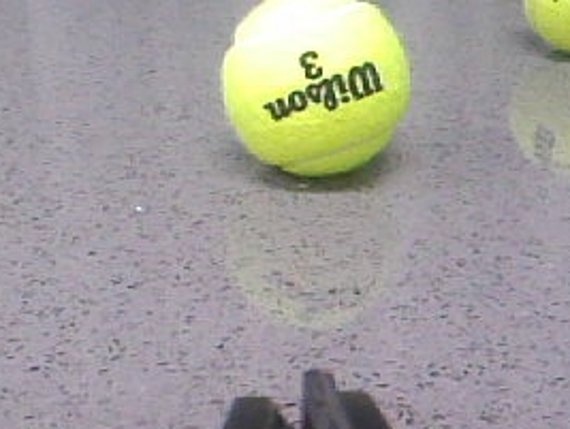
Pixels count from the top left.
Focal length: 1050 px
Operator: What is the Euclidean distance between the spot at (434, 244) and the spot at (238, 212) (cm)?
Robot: About 7 cm.
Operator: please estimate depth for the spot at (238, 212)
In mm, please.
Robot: About 352 mm.
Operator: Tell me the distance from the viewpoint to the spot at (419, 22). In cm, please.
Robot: About 60 cm.
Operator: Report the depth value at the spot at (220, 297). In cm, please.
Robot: About 30 cm.
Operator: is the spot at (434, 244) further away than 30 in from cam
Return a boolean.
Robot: False
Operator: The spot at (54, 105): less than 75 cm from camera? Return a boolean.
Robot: True
